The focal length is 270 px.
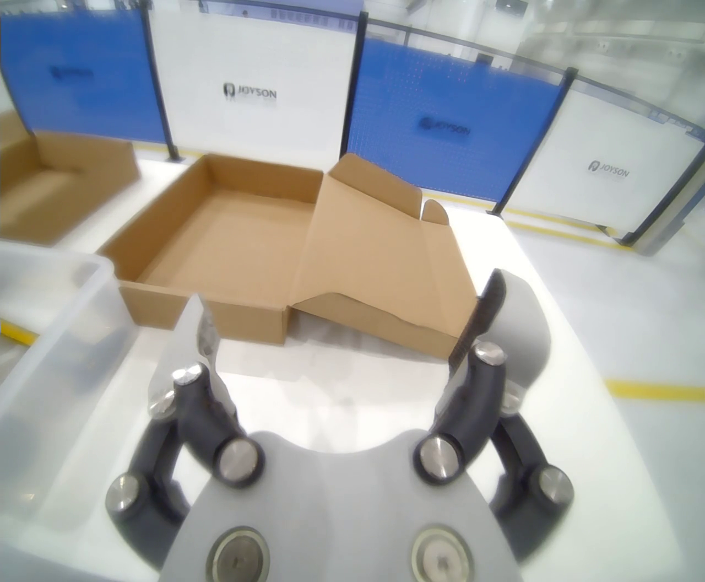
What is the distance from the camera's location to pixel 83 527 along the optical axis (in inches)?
6.73

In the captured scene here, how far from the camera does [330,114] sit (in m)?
2.016

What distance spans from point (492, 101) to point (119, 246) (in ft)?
8.043

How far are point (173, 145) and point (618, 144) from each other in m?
3.793

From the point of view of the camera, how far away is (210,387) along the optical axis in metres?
0.078

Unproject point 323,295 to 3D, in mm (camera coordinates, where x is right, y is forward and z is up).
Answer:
(-21, 237, -12)

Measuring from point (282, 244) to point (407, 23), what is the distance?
2097mm

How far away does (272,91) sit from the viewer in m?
1.929

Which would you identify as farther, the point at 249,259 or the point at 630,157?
the point at 630,157

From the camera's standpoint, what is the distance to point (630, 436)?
0.281 metres

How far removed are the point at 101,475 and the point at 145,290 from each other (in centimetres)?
15.6

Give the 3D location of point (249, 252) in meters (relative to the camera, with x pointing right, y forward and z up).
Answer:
(-0.146, 0.396, 0.044)

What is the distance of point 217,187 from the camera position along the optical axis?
0.496 m

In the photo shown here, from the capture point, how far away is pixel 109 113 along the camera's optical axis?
2109mm

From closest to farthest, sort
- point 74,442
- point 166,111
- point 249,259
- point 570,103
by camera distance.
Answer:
point 74,442
point 249,259
point 570,103
point 166,111

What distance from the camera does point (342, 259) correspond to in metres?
0.335

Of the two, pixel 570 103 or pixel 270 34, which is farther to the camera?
pixel 570 103

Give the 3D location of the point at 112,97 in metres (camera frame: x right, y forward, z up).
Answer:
(-1.926, 2.015, 1.521)

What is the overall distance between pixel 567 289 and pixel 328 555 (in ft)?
8.060

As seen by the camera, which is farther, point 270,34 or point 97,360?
point 270,34

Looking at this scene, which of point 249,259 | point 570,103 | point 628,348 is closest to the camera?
point 249,259

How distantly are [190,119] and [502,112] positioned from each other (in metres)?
2.469

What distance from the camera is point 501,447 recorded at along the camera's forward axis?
8.0 centimetres
